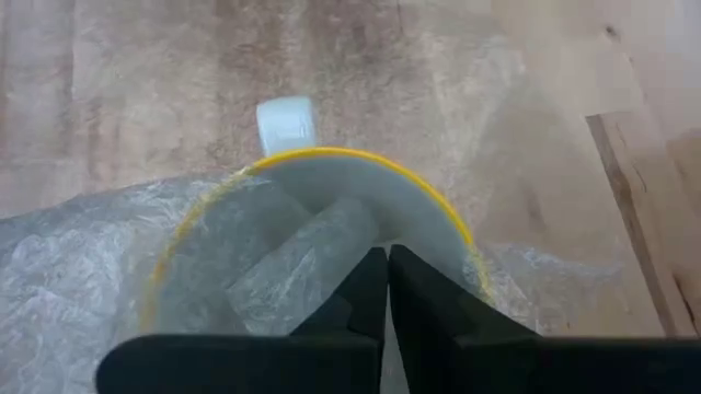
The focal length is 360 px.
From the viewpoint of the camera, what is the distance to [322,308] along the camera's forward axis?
6.7 centimetres

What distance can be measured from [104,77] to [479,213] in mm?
242

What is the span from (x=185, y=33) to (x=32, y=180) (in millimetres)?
125

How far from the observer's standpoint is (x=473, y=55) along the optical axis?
231 mm

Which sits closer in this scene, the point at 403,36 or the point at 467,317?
the point at 467,317

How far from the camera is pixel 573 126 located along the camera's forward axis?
21.8 centimetres

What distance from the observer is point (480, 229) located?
0.199m

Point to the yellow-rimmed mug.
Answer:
(328, 208)

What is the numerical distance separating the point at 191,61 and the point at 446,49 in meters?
0.164

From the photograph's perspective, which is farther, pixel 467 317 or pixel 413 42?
pixel 413 42

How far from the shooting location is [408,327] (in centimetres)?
8.2

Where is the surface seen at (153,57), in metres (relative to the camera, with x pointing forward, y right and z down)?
(0.223, -0.125, -0.090)

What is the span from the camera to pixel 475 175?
0.208 m

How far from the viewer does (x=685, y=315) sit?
7.42 inches

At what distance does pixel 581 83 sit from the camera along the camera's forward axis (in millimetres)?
227

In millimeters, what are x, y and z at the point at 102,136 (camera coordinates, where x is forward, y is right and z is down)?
(208, -147, -37)

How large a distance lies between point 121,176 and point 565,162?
261 mm
